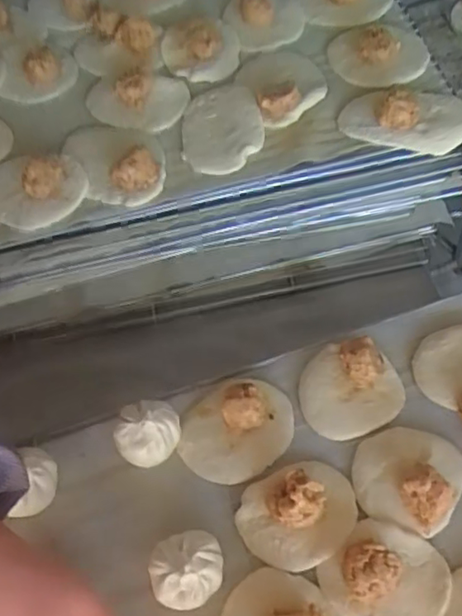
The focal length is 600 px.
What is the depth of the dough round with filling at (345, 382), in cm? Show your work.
Endpoints: (303, 417), (394, 367)
Actual span ~ 8.7 cm
Span in the image = sqrt((394 - 303)**2 + (417 - 367)**2) = 104 px
Depth = focal length * actual span / span in the image = 600 * 8.7 / 104 = 50.2 cm
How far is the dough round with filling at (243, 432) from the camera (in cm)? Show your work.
Endpoints: (181, 431), (294, 431)
Actual span ~ 9.4 cm
Span in the image = 294 - 181 = 113 px
Depth = focal length * actual span / span in the image = 600 * 9.4 / 113 = 49.9 cm
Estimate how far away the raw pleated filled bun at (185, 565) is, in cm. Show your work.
Endpoints: (187, 530), (187, 610)
Actual span ~ 5.9 cm
Span in the image = 610 - 530 = 80 px
Depth = focal length * actual span / span in the image = 600 * 5.9 / 80 = 44.2 cm
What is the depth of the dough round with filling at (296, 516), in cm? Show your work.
Endpoints: (234, 516), (357, 516)
Actual span ~ 9.4 cm
Span in the image = 357 - 234 = 123 px
Depth = focal length * actual span / span in the image = 600 * 9.4 / 123 = 45.9 cm
